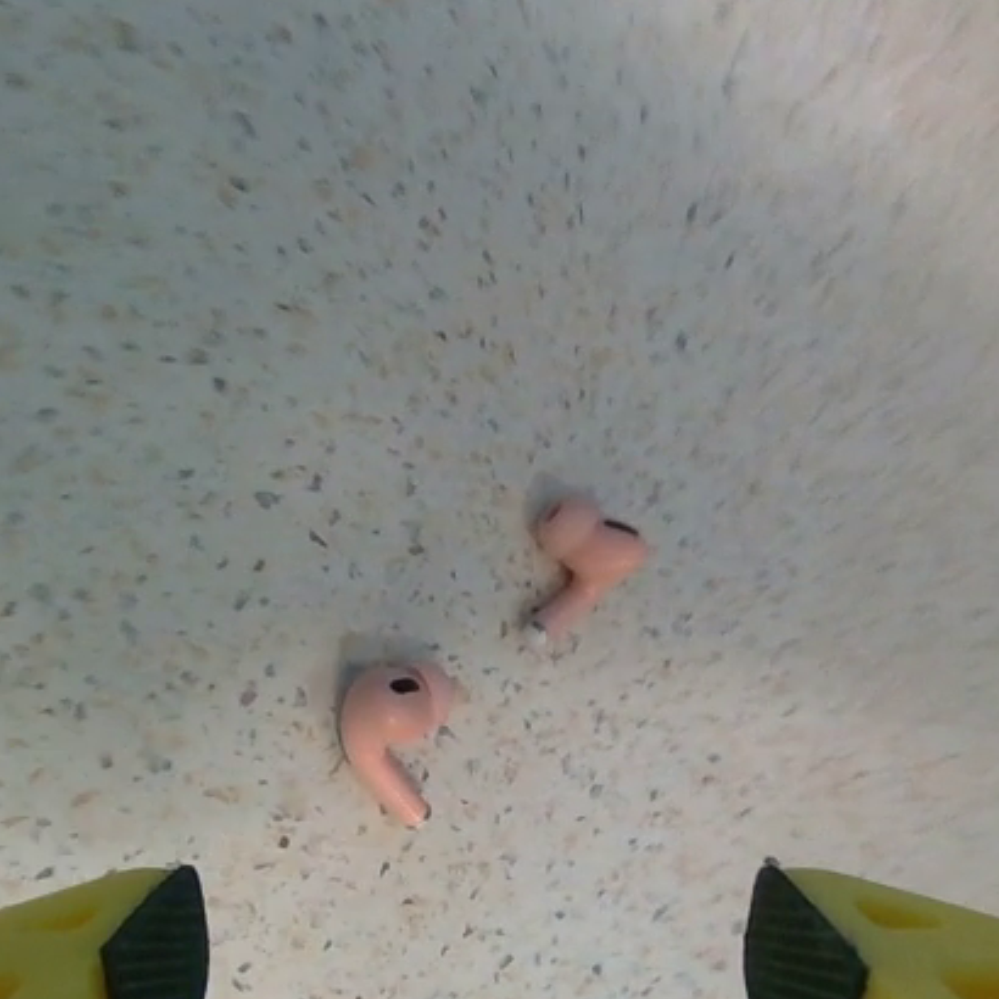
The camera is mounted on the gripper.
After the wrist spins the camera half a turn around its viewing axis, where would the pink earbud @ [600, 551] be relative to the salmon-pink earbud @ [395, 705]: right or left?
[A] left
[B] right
A
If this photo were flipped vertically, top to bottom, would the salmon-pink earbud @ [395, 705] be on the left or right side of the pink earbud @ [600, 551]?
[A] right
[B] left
B
